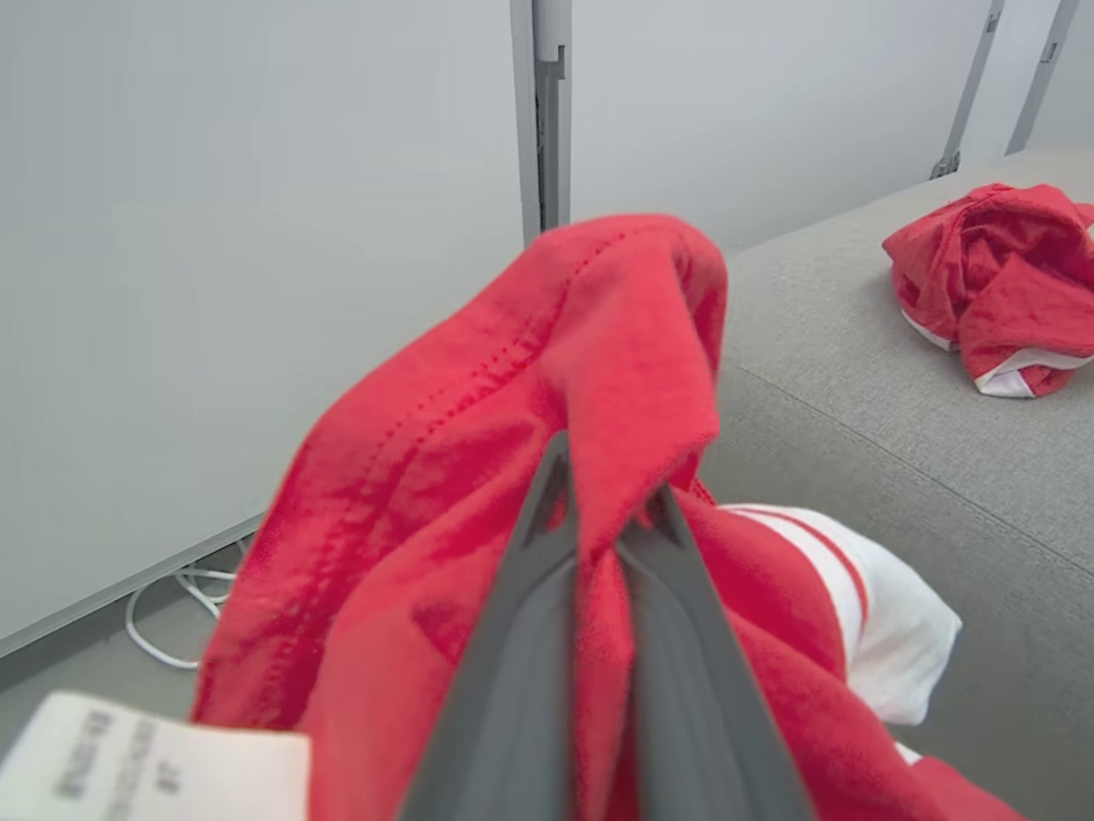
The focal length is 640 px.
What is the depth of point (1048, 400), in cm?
42.4
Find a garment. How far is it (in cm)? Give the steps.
Pixel: (1013, 293)
Opposite edges: (964, 198), (1068, 380)
Apparent size = sqrt((1068 - 964)^2 + (380 - 198)^2) = 210 px
Real size ≈ 14.1 cm
Depth = focal length * real size / apparent size = 640 * 14.1 / 210 = 43.0 cm
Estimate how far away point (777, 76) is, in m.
0.937
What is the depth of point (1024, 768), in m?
0.382
